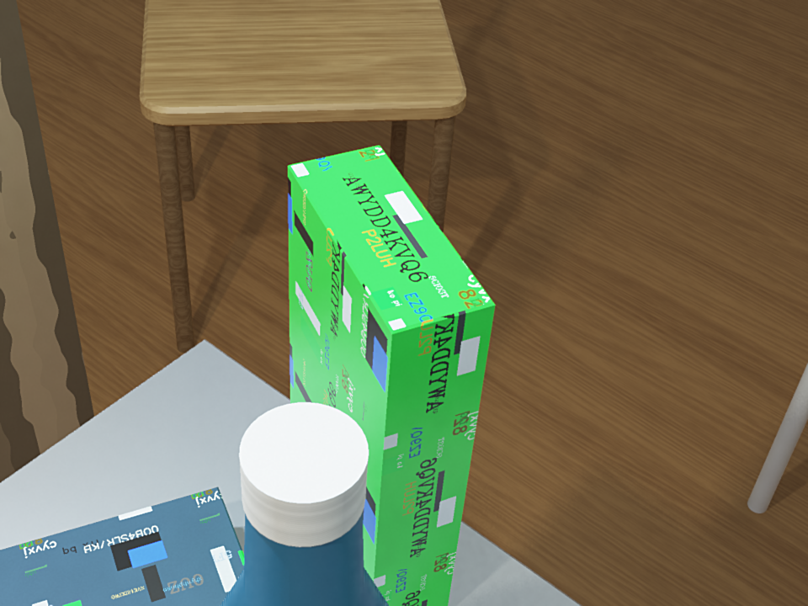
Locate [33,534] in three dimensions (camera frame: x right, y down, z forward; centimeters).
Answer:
(-16.7, 10.4, 52.2)

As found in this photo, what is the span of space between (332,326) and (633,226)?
1.76 m

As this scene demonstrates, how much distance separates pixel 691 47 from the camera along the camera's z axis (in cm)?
259.8

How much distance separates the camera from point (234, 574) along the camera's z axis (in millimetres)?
478

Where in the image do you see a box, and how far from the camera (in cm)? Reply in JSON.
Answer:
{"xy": [389, 357], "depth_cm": 37.3}

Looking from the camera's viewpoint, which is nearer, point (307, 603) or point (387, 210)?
point (307, 603)

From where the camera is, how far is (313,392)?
0.47m

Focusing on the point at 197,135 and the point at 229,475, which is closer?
the point at 229,475

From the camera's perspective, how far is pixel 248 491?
0.880 ft

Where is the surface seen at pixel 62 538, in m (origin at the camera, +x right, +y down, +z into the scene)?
(-0.143, 0.098, 0.486)

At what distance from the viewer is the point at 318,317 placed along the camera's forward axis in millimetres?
438

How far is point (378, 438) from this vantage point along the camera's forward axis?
407 mm

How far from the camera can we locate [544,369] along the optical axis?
6.065 feet

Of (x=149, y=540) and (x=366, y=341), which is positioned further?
(x=149, y=540)

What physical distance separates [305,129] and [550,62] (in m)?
0.59

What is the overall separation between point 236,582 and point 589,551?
4.423 ft

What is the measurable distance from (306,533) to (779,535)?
1505 millimetres

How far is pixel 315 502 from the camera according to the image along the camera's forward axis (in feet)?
0.86
